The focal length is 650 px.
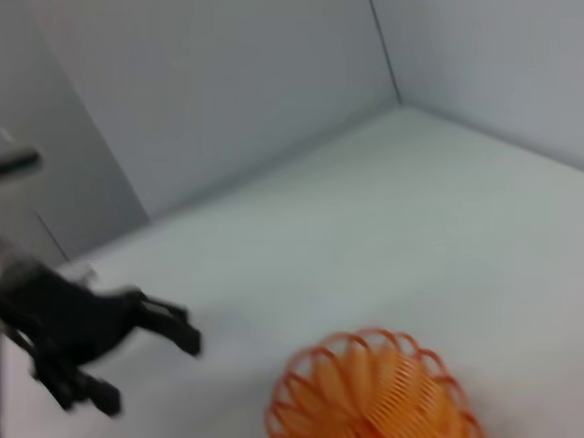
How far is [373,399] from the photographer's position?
0.467 m

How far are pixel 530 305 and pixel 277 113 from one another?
518 mm

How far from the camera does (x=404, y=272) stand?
2.021ft

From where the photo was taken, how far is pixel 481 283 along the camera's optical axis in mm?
564

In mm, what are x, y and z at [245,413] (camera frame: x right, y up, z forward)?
(-38, -157, 534)

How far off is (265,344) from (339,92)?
0.481m

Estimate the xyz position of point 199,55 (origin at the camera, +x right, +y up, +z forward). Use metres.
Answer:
(-0.122, 0.217, 0.872)

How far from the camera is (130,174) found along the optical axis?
35.23 inches

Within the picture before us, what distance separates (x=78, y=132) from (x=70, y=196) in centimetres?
12.6

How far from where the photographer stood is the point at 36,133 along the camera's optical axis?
119.2 centimetres

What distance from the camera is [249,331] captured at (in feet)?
2.056

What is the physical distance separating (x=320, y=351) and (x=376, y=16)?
1.972 feet

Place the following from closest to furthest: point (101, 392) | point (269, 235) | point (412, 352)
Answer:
point (101, 392), point (412, 352), point (269, 235)

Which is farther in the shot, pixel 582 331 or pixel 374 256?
pixel 374 256

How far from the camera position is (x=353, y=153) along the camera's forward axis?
0.883 m

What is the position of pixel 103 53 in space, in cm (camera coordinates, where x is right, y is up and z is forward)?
(-23.6, 20.8, 83.2)

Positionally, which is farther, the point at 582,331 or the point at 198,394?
the point at 198,394

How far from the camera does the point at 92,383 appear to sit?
1.467 feet

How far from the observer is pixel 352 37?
94.1 cm

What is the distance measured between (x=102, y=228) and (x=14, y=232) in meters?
0.155

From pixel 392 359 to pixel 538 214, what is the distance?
9.60 inches

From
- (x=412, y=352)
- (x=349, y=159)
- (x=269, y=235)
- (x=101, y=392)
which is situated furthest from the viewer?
(x=349, y=159)

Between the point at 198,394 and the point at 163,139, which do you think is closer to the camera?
the point at 198,394
